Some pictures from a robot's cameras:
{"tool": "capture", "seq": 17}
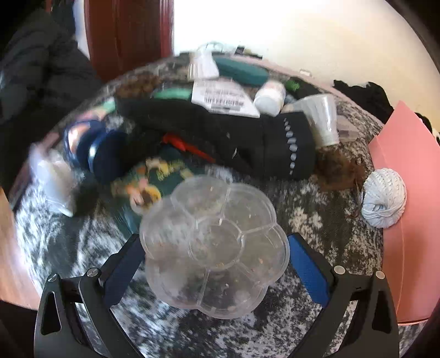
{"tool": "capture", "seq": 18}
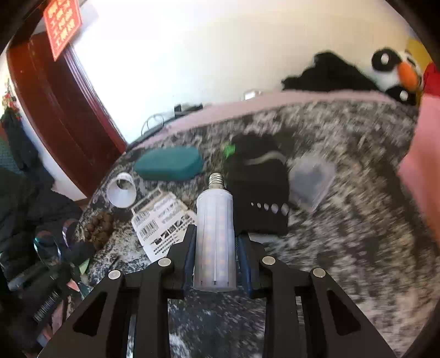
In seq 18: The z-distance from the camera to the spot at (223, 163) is 10.8 inches.
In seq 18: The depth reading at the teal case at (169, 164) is 10.9 inches.
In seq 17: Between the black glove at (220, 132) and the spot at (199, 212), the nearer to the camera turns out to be the spot at (199, 212).
